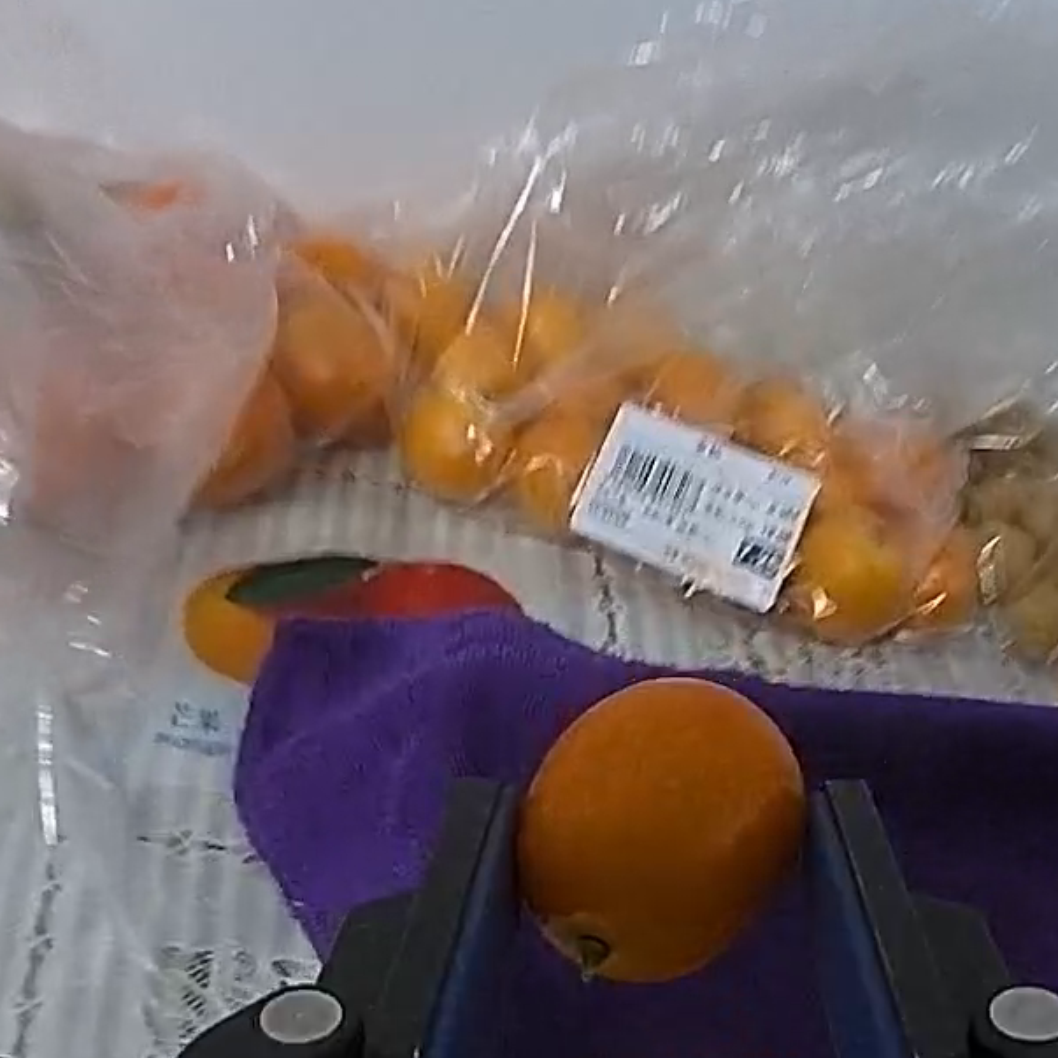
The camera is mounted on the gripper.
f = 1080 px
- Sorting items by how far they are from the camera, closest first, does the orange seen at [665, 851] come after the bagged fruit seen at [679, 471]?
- no
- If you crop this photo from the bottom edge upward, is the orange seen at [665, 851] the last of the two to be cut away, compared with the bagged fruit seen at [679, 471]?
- no
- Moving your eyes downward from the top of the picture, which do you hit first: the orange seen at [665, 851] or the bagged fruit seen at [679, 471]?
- the bagged fruit
